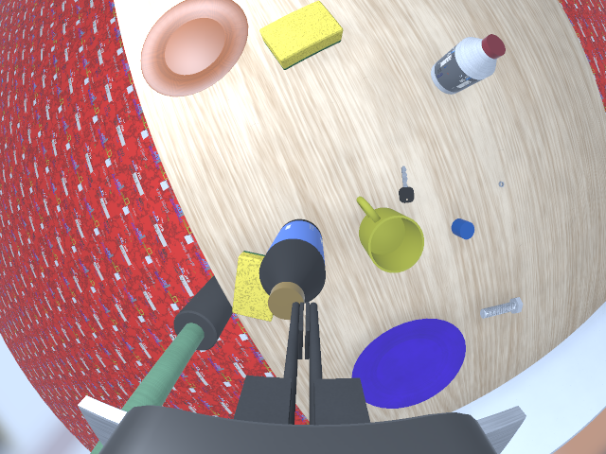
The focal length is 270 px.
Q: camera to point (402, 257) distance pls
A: 37.1 centimeters
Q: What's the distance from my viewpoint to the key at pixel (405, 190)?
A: 39.1 centimeters
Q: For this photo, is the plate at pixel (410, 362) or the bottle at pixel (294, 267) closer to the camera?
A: the bottle
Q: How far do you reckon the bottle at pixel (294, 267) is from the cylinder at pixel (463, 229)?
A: 29.2 centimeters
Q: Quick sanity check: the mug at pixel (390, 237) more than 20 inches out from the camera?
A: no
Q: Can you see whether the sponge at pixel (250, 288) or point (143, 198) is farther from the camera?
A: point (143, 198)
